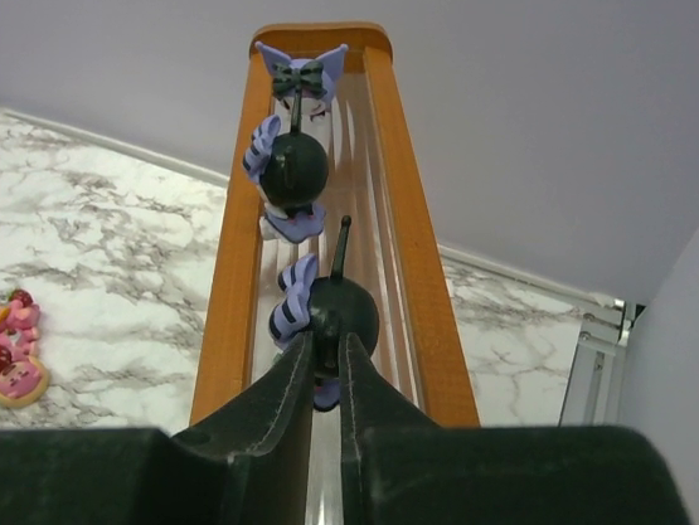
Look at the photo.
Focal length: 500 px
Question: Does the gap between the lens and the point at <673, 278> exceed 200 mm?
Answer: yes

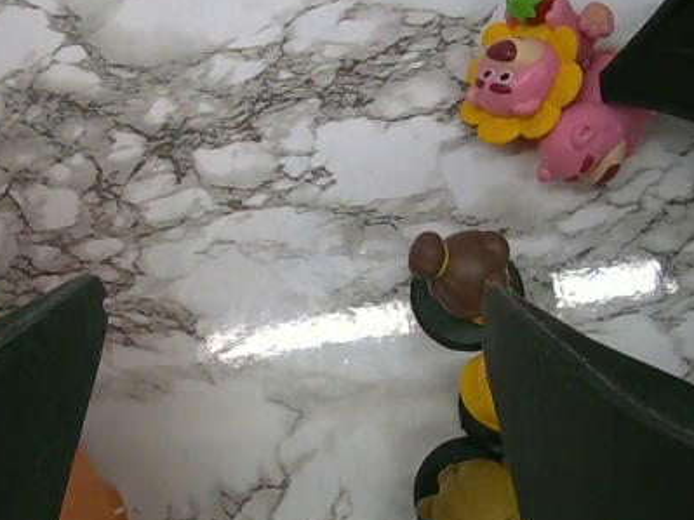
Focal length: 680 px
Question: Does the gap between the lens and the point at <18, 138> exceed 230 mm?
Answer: yes

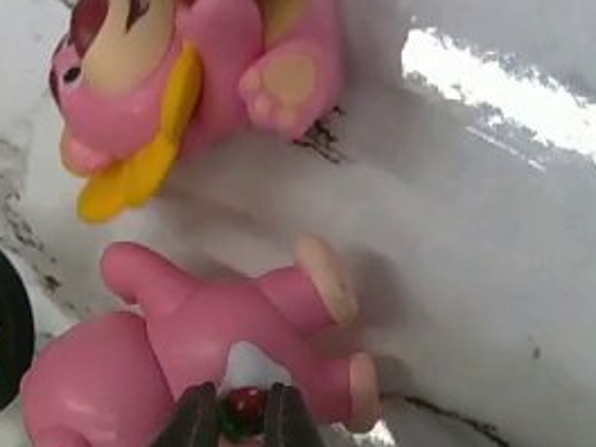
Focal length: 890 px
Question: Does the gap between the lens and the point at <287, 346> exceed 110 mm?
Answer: yes

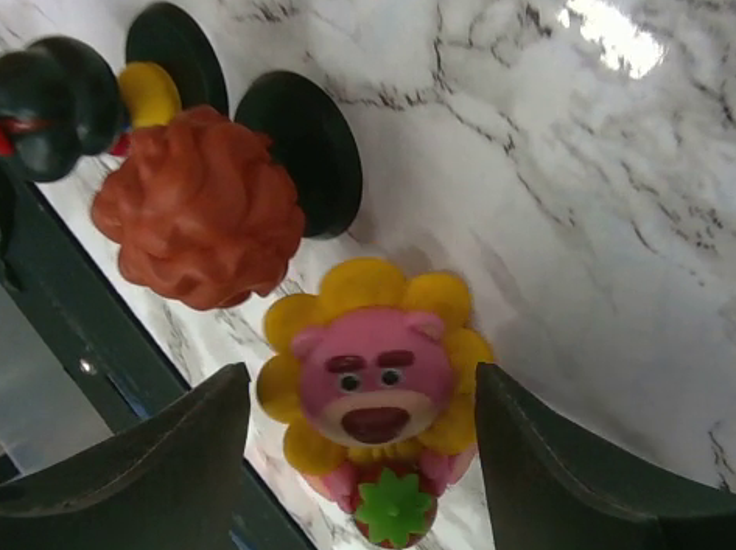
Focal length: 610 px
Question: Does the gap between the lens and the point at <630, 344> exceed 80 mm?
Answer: yes

